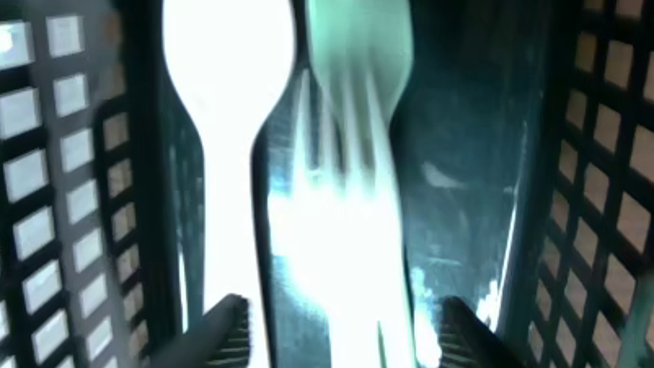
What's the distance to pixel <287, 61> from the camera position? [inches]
5.2
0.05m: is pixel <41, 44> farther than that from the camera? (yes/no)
Yes
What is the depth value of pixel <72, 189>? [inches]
4.5
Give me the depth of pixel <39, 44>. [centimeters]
10.1
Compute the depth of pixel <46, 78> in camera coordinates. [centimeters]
10.4
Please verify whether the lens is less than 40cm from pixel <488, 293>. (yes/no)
Yes
